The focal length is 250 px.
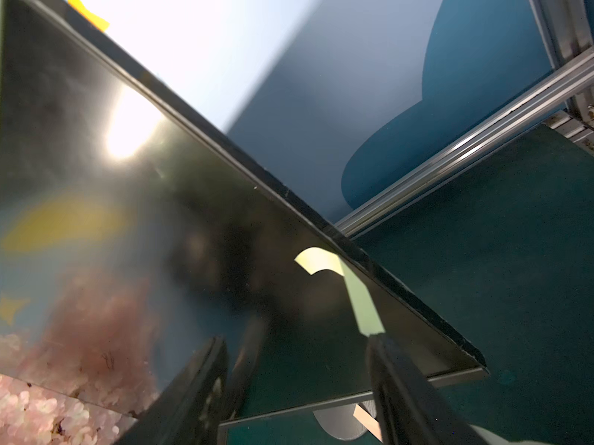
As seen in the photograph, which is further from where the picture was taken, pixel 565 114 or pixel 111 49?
pixel 565 114

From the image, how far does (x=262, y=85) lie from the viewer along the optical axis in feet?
1.306

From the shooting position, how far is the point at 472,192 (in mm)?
480

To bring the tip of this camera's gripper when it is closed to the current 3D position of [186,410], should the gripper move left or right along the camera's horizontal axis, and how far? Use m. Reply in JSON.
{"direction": "left", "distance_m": 0.027}

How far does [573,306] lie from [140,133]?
496 mm

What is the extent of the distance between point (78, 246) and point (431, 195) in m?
0.581

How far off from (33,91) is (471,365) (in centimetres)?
32.2

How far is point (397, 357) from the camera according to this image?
0.266 feet

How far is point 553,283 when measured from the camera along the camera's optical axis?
0.351 meters

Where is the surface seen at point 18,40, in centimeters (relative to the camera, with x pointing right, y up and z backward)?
(-10.6, 6.5, -9.0)

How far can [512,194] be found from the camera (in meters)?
0.428

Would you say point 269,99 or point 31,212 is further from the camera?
point 269,99

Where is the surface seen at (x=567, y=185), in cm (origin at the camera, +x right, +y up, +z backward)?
(40.4, 5.1, -37.9)

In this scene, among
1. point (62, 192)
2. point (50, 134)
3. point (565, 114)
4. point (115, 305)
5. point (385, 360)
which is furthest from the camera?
point (565, 114)

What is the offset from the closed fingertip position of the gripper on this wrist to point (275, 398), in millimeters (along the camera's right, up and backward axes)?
(-27, -165, -233)

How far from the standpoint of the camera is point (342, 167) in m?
0.524

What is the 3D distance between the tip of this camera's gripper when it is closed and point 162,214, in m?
0.099

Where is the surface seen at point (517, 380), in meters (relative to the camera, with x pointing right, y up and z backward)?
(0.289, -0.193, -0.343)

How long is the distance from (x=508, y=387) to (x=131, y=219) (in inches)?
18.68

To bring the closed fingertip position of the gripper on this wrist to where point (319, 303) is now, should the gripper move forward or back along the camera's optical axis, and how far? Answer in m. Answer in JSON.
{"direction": "forward", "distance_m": 0.082}

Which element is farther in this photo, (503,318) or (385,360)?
(503,318)

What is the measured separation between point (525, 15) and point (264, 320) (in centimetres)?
49.1

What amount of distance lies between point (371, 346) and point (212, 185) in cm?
9.4

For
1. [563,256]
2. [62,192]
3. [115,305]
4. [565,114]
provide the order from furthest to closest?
[565,114]
[563,256]
[115,305]
[62,192]

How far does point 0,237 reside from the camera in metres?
0.171

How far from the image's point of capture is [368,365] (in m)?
0.085

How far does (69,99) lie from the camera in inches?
4.03
